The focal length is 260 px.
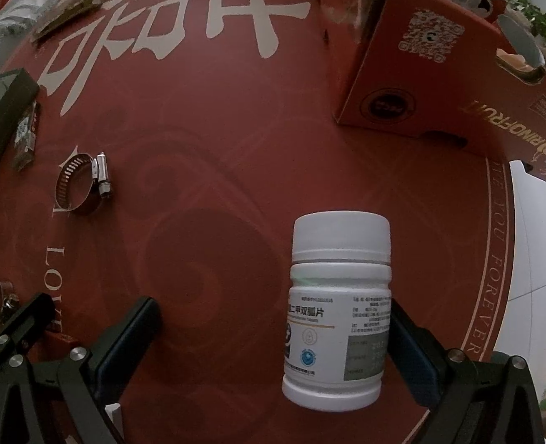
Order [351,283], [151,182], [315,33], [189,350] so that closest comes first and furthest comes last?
[351,283], [189,350], [151,182], [315,33]

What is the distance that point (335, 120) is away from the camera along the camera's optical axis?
0.450 feet

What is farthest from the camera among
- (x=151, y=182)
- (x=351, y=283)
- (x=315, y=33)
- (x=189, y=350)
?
(x=315, y=33)

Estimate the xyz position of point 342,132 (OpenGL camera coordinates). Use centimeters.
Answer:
(3.9, 5.0, -13.5)

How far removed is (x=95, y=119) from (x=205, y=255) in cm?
12.7

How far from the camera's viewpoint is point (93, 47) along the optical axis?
161mm

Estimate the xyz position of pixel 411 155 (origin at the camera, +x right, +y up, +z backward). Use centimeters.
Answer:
(8.3, 4.0, -13.4)

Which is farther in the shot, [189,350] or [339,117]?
[339,117]

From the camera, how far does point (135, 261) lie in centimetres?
11.4

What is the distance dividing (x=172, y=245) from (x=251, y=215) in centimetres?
4.1

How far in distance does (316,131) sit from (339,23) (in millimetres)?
67

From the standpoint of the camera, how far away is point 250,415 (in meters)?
0.097

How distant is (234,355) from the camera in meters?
0.105

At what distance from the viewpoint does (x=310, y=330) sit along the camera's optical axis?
0.251 feet

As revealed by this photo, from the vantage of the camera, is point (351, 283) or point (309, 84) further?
point (309, 84)

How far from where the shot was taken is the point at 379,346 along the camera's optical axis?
0.239ft

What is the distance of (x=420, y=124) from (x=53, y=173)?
23.5cm

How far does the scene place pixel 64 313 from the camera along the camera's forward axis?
10.4cm

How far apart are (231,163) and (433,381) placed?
0.128 metres

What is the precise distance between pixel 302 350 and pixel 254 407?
0.054m

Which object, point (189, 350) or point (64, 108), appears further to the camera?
point (64, 108)

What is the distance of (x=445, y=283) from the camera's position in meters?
0.115

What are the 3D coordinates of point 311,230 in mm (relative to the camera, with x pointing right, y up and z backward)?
(13, -3, -86)
